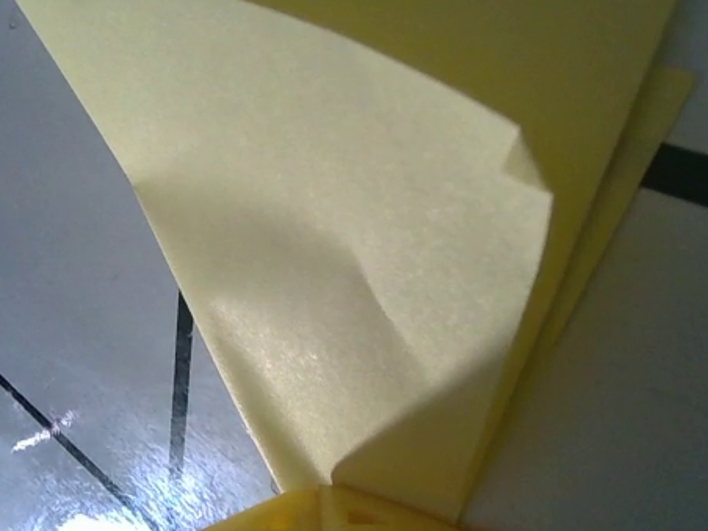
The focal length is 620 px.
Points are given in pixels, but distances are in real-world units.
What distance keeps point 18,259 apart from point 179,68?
77 mm

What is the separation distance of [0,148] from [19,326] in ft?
0.143

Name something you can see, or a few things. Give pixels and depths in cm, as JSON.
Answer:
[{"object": "paper", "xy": [354, 271], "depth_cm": 7.6}]

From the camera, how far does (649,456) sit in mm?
62

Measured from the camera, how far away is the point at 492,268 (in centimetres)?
6.5

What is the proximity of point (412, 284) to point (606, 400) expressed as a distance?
0.023 metres

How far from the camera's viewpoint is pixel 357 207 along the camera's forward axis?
0.239 ft

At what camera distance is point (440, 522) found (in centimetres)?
7.8

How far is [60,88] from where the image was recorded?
0.106 metres

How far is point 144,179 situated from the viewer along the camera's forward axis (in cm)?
9.4

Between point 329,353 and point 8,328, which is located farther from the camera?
point 8,328

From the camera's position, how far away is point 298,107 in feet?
0.242

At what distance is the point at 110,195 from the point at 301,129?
0.157ft

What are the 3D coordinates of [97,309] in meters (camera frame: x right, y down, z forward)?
(-0.050, 0.009, 0.118)

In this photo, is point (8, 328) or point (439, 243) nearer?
point (439, 243)

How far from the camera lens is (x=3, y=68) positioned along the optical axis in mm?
116

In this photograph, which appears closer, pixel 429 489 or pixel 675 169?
pixel 675 169

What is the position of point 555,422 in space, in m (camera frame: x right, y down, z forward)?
(0.021, 0.017, 0.067)
